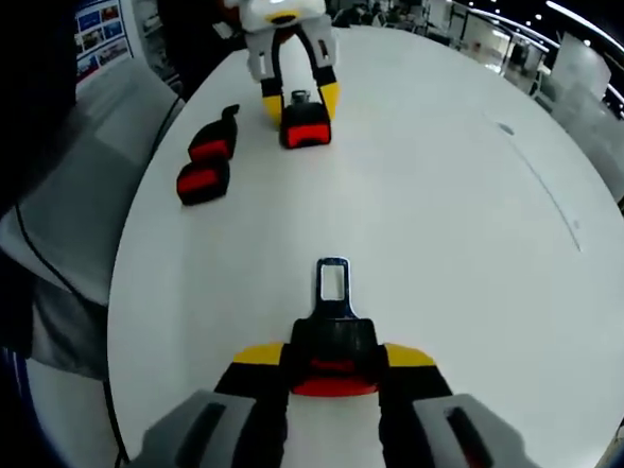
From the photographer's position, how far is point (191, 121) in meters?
0.32

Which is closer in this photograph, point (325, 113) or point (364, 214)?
point (364, 214)

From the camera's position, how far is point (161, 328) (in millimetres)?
144

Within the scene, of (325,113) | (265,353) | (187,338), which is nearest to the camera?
(265,353)

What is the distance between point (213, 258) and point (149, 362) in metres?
0.11

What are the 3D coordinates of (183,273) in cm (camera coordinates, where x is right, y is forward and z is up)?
(-11.2, 16.9, -3.2)

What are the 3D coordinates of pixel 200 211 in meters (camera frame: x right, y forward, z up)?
(-0.111, 0.203, 0.023)

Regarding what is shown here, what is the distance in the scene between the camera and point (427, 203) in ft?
0.61

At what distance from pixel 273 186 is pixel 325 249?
8.5 cm

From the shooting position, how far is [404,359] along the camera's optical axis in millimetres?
81

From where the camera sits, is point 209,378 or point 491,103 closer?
point 209,378

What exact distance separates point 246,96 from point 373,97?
0.732ft

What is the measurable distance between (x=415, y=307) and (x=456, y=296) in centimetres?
3.7

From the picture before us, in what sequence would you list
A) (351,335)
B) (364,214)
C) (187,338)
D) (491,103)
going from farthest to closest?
(491,103) → (364,214) → (187,338) → (351,335)

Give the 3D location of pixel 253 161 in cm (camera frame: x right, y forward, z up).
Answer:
(-6.5, 23.3, 8.0)

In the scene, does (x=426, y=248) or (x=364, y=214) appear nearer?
(x=426, y=248)

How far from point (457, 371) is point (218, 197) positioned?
0.838 feet

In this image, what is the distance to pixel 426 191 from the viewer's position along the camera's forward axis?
194 mm

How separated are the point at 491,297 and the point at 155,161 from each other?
17.31 inches

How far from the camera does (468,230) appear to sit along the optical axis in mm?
168

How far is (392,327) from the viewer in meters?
0.14

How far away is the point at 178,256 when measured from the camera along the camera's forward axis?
0.18 m

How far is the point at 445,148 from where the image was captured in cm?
23.1
